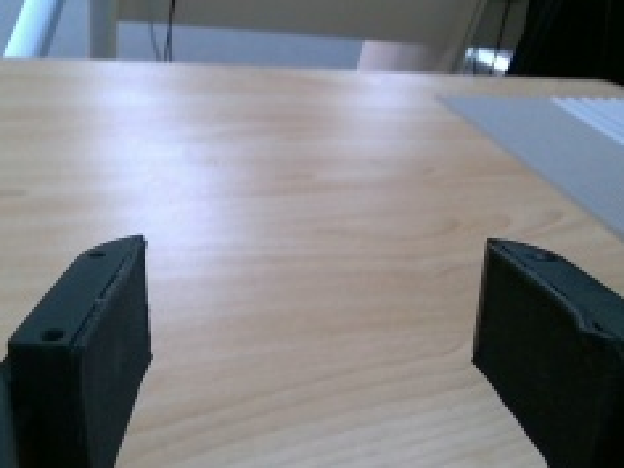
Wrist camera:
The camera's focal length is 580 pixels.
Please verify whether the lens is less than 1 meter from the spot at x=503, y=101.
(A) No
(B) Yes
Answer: B
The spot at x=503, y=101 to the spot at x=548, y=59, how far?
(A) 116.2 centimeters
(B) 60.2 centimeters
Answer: A
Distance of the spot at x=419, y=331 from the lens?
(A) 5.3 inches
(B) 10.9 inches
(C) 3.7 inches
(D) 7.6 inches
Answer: B
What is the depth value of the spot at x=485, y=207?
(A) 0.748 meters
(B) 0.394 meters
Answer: B
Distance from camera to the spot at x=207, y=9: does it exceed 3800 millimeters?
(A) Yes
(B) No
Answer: B
